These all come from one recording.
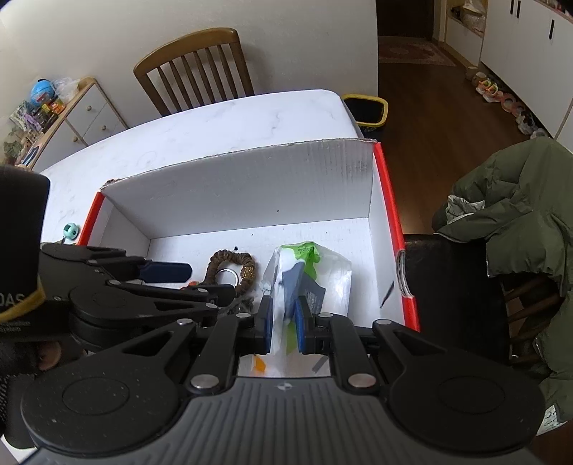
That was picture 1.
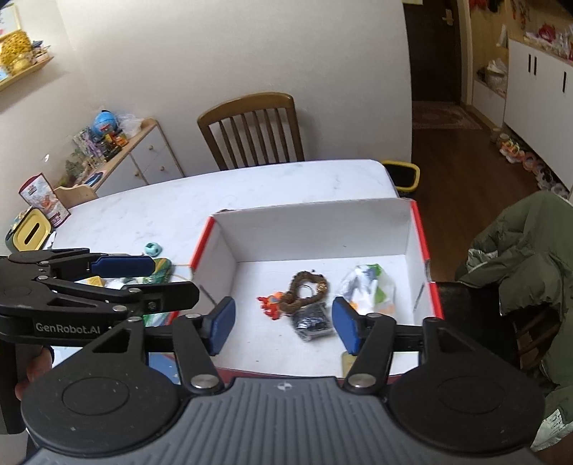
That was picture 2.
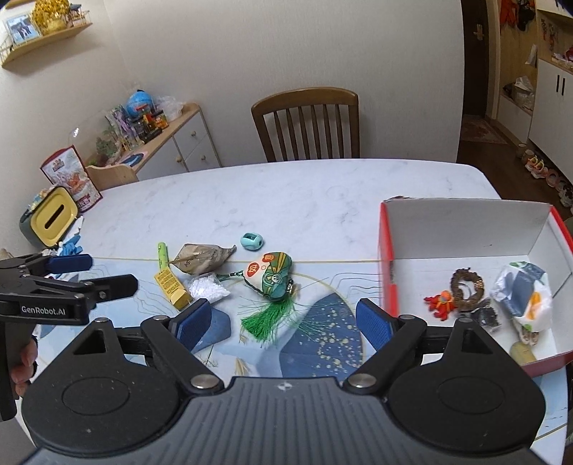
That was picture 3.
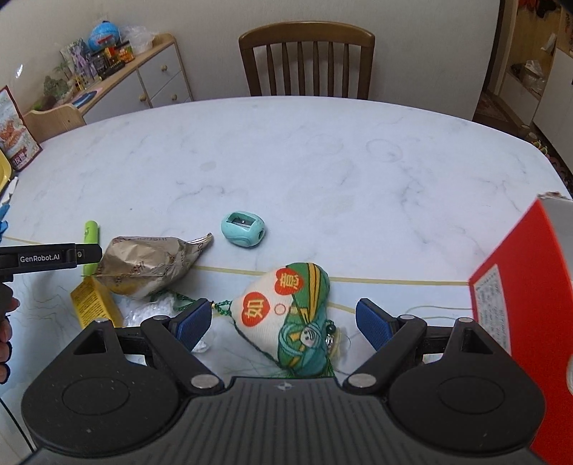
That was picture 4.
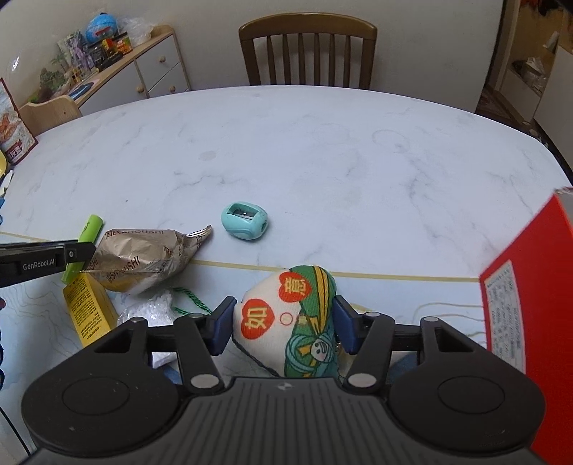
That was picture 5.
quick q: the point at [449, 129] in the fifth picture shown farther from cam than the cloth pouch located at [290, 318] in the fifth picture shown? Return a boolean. true
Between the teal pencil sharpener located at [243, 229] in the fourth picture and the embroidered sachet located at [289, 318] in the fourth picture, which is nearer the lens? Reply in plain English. I'd say the embroidered sachet.
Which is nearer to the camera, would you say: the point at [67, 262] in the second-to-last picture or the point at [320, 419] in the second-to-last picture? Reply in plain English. The point at [320, 419] in the second-to-last picture, I think.
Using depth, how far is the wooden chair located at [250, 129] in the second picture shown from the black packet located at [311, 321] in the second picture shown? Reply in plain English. They're about 109.3 cm apart.
